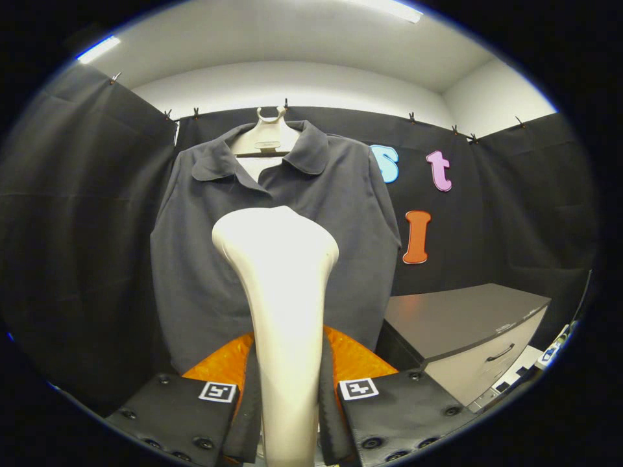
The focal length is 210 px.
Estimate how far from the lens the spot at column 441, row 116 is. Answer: 161.8 centimetres.
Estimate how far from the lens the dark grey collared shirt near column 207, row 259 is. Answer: 34.2 centimetres.
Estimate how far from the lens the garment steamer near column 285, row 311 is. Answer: 10.7 centimetres.
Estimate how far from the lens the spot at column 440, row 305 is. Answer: 46.1 centimetres.
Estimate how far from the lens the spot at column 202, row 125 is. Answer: 109.4 centimetres.
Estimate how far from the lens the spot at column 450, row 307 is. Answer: 43.6 centimetres.
